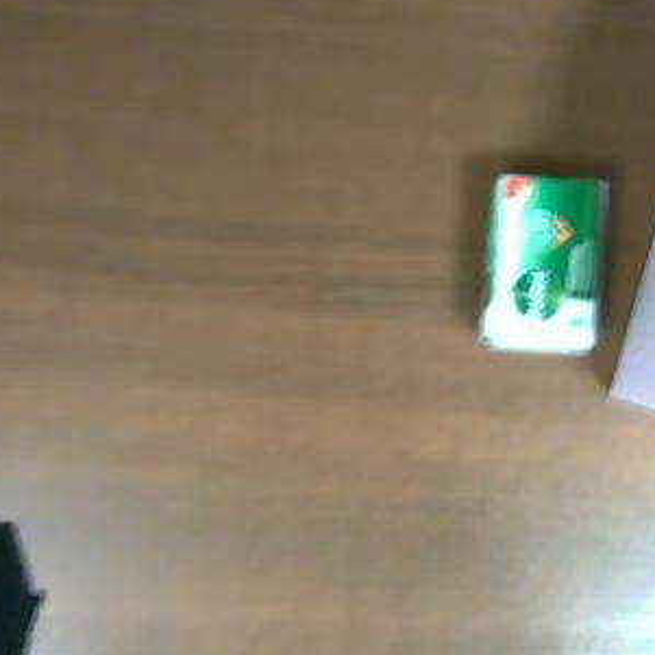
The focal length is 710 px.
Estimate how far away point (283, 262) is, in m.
0.383
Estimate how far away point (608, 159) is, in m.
0.393
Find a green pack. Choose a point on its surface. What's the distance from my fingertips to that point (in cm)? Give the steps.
Where the fingertips would meet: at (365, 558), depth ≈ 9.5 cm
Green pack: at (538, 318), depth ≈ 36.3 cm
Ahead = object depth − fingertip depth = 36.3 − 9.5 = 26.8 cm
Right of the fingertips ≈ 8.6 cm
Down from the fingertips ≈ -2.8 cm
Distance = √(ahead² + right² + down²) = √(26.8² + 8.6² + (-2.8)²) = 28.3 cm
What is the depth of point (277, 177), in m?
0.383
